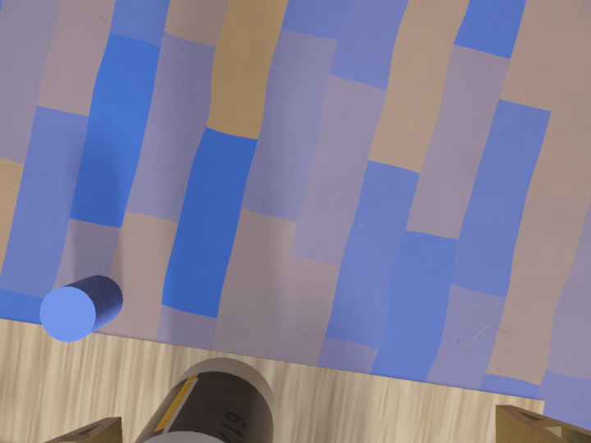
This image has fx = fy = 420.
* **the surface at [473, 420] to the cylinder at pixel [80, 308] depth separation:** 2.4 centimeters.
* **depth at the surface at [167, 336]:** 18.0 centimeters.
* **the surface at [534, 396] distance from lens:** 17.9 centimeters.
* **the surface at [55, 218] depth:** 17.9 centimeters.
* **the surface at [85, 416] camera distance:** 18.2 centimeters.
